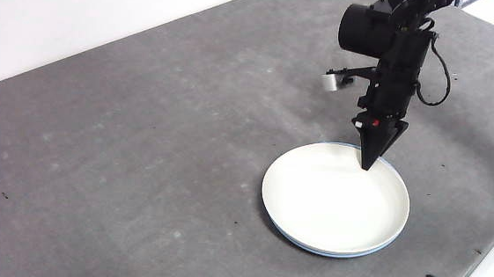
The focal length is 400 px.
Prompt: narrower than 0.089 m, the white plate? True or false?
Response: False

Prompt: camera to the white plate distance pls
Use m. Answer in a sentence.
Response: The camera is 0.561 m from the white plate.

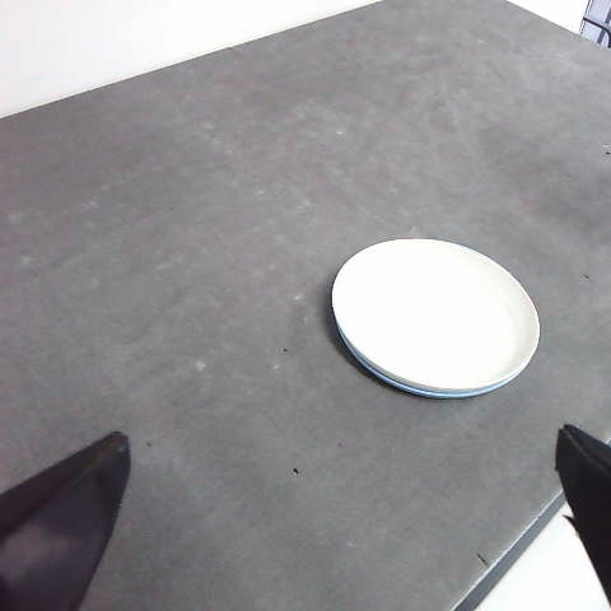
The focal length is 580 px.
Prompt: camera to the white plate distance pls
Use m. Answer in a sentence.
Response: The camera is 0.578 m from the white plate.

